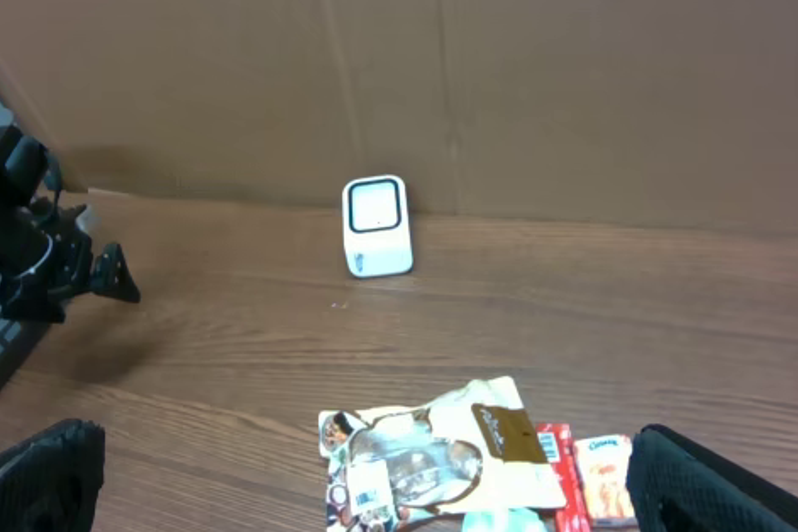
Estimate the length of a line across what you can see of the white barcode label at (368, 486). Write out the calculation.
True size ~ 4.3 cm
Edges: (365, 463), (372, 508)
Apparent size = sqrt((372 - 365)**2 + (508 - 463)**2) = 46 px
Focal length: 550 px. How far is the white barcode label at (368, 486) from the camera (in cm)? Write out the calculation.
Distance = focal length * true size / apparent size = 550 * 4.3 / 46 = 51.4 cm
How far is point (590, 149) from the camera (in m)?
0.70
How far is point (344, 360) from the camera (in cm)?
68.2
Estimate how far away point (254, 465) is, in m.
0.60
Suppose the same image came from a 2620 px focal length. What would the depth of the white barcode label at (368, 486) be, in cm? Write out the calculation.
Distance = focal length * true size / apparent size = 2620 * 4.3 / 46 = 244.9 cm
